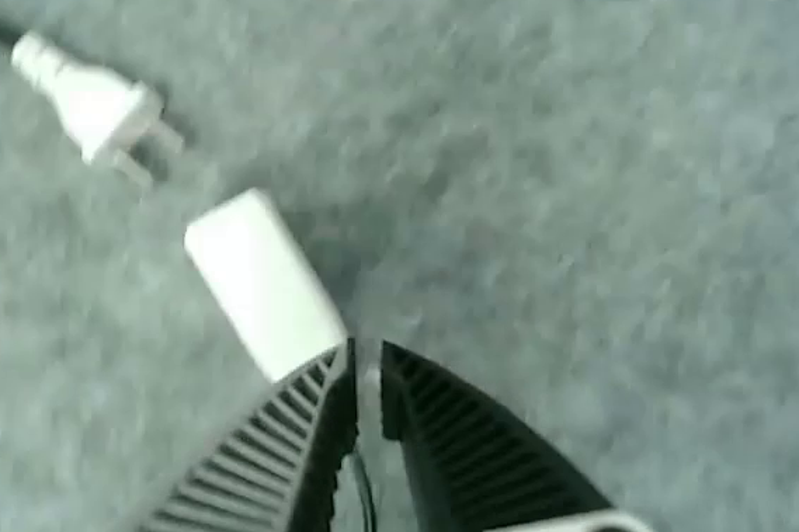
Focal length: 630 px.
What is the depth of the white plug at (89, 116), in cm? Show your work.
Physical size ≈ 2.2 cm
Opposite edges: (76, 144), (111, 70)
Apparent size = √((111 - 76)² + (144 - 70)²) = 82 px
Depth = focal length · physical size / apparent size = 630 · 2.2 / 82 = 16.9 cm
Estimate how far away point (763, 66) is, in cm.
17.9
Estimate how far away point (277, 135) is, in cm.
17.9
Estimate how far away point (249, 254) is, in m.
0.155
